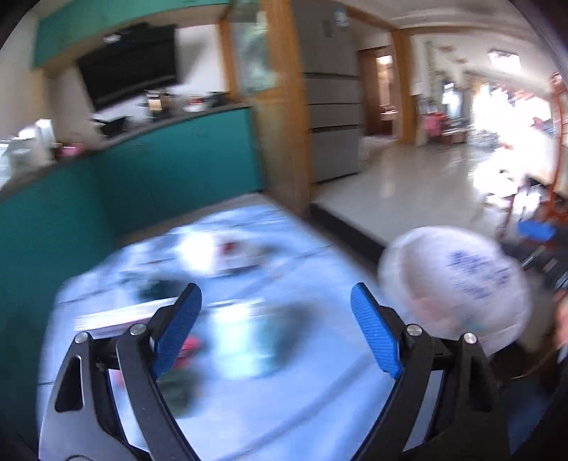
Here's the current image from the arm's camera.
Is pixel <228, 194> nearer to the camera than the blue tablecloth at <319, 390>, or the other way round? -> the blue tablecloth at <319, 390>
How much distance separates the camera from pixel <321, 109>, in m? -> 1.574 m
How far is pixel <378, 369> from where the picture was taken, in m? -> 0.153 m
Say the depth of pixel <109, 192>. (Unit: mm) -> 1246 mm
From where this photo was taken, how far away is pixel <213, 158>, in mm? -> 1545 mm
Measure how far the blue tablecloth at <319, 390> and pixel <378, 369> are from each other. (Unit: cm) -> 5.8 cm
